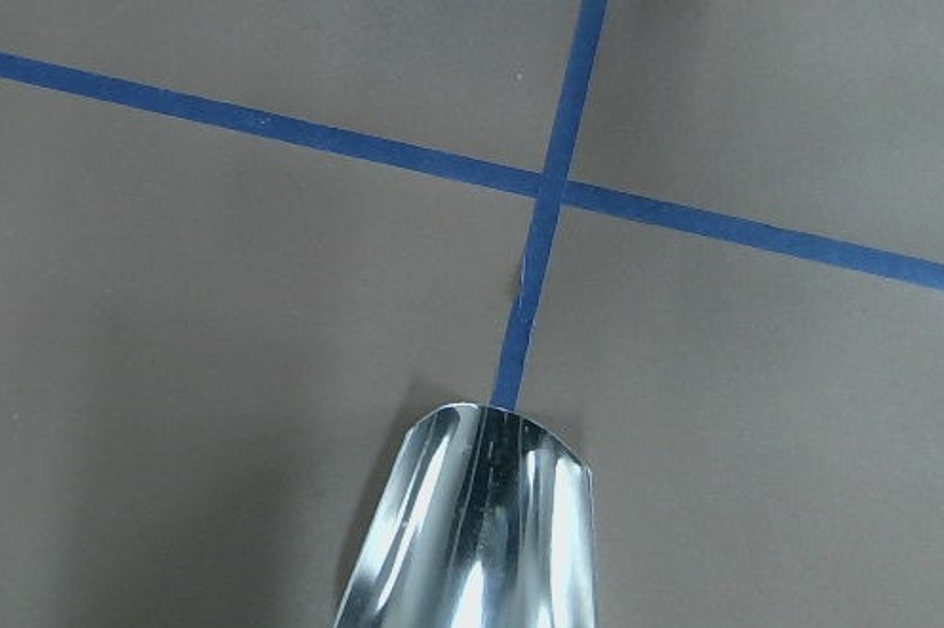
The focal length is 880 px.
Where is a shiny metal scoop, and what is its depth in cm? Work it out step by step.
Pixel: (465, 619)
Edge pixels: (358, 559), (592, 559)
Size in pixels = 592 - 358 = 234 px
Real size ~ 8.7 cm
Depth = focal length * real size / size in pixels = 880 * 8.7 / 234 = 32.7 cm
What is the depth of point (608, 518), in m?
0.34
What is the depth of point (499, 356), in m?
0.35
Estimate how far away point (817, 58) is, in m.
0.35
